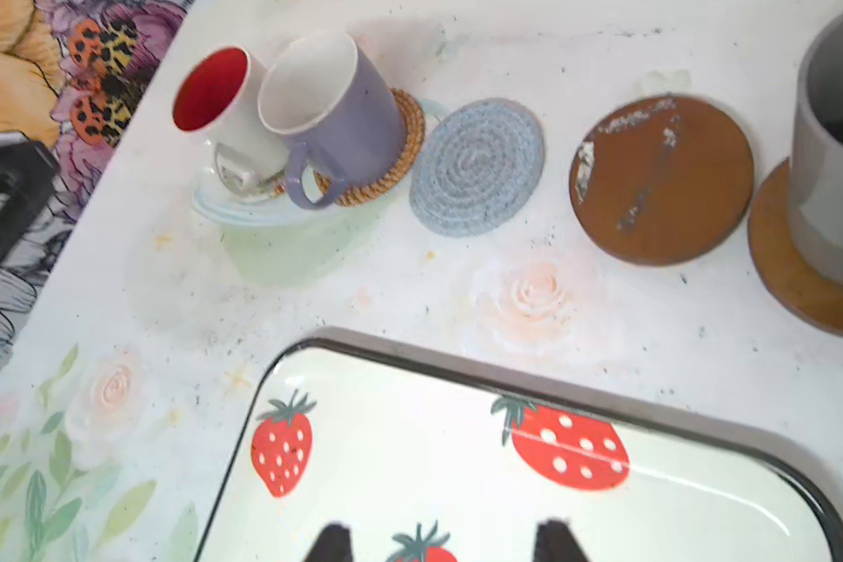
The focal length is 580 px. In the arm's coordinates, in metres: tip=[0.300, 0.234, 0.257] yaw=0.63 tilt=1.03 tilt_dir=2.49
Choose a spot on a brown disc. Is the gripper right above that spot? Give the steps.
Brown disc: pixel (662, 162)
Spot straight below the gripper: (646, 559)
Offset right in the image ≈ 0.045 m
Offset up in the image ≈ 0.205 m
Image right, in the arm's axes = (cos(yaw), sin(yaw)) = (cos(0.63), sin(0.63)) = (0.808, 0.589)
Image up, in the arm's axes = (-sin(yaw), cos(yaw)) = (-0.589, 0.808)
Move = offset right × image right + offset up × image up = 0.045 × (0.808, 0.589) + 0.205 × (-0.589, 0.808) = (-0.084, 0.192) m
New position = tip + move = (0.300, 0.234) + (-0.084, 0.192) = (0.216, 0.426) m
Distance to move = √((-0.084)² + 0.192²) = 0.210 m
Lined up (within 0.02 m)? 0.210 ≥ 0.02, so no
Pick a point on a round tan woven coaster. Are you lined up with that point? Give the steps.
Round tan woven coaster: pixel (361, 195)
Spot straight below the gripper: (646, 559)
Offset right in the image ≈ -0.182 m
Offset up in the image ≈ 0.244 m
Image right, in the arm's axes = (cos(yaw), sin(yaw)) = (cos(0.63), sin(0.63)) = (0.808, 0.589)
Image up, in the arm's axes = (-sin(yaw), cos(yaw)) = (-0.589, 0.808)
Move = offset right × image right + offset up × image up = -0.182 × (0.808, 0.589) + 0.244 × (-0.589, 0.808) = (-0.291, 0.090) m
New position = tip + move = (0.300, 0.234) + (-0.291, 0.090) = (0.009, 0.324) m
Distance to move = √((-0.291)² + 0.090²) = 0.305 m
Lined up (within 0.02 m)? 0.305 ≥ 0.02, so no
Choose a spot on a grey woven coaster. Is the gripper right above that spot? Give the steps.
Grey woven coaster: pixel (477, 170)
Spot straight below the gripper: (646, 559)
Offset right in the image ≈ -0.081 m
Offset up in the image ≈ 0.239 m
Image right, in the arm's axes = (cos(yaw), sin(yaw)) = (cos(0.63), sin(0.63)) = (0.808, 0.589)
Image up, in the arm's axes = (-sin(yaw), cos(yaw)) = (-0.589, 0.808)
Move = offset right × image right + offset up × image up = -0.081 × (0.808, 0.589) + 0.239 × (-0.589, 0.808) = (-0.206, 0.145) m
New position = tip + move = (0.300, 0.234) + (-0.206, 0.145) = (0.094, 0.379) m
Distance to move = √((-0.206)² + 0.145²) = 0.252 m
Lined up (within 0.02 m)? 0.252 ≥ 0.02, so no
